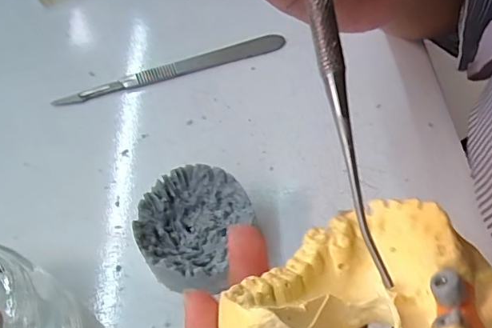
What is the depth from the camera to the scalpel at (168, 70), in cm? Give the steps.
Opposite edges: (52, 102), (284, 40)
True span parallel to the image plane ~ 14.3 cm
Span in the image = sqrt((284 - 52)**2 + (102 - 40)**2) = 240 px
Focal length ~ 460 px
Distance = focal length * true span / span in the image = 460 * 14.3 / 240 = 27.4 cm
